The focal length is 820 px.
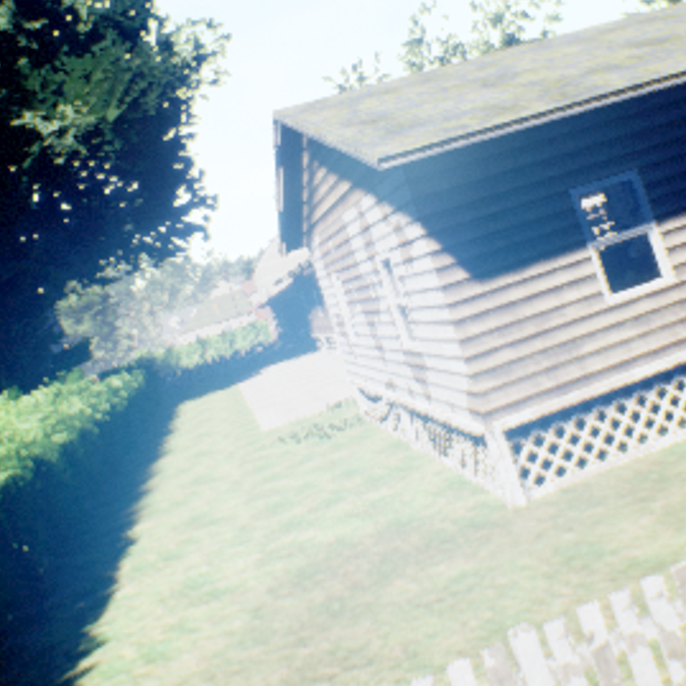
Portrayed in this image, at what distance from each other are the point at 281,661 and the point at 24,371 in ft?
124

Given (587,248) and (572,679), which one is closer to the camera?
(572,679)

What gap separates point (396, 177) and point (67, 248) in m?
31.1

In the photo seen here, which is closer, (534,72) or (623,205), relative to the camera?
(534,72)

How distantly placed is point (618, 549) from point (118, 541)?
10.4m

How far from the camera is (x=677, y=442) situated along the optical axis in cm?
1085

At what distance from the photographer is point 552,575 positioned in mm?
8274

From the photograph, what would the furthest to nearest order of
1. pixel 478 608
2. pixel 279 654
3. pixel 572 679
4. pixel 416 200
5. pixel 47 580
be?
pixel 47 580
pixel 416 200
pixel 279 654
pixel 478 608
pixel 572 679

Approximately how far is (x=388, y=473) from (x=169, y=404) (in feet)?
104

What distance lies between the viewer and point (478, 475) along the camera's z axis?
11943 mm

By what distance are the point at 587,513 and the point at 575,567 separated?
135 cm

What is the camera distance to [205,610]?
10651 millimetres

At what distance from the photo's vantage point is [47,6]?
38.1 metres

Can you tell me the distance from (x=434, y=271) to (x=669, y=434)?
381cm

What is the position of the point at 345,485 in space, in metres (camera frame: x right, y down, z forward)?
(0.07, 2.33, 14.46)

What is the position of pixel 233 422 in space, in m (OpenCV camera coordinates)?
(-3.63, 2.45, 28.11)

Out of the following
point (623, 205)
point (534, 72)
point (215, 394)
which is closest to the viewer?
point (534, 72)

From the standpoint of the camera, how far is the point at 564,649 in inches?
177

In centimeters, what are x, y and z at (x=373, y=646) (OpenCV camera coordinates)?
(30, 275, 811)

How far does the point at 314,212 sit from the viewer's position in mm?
17613

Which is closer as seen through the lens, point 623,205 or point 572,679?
point 572,679

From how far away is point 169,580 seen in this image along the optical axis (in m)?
12.5

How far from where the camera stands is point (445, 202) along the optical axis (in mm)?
10254
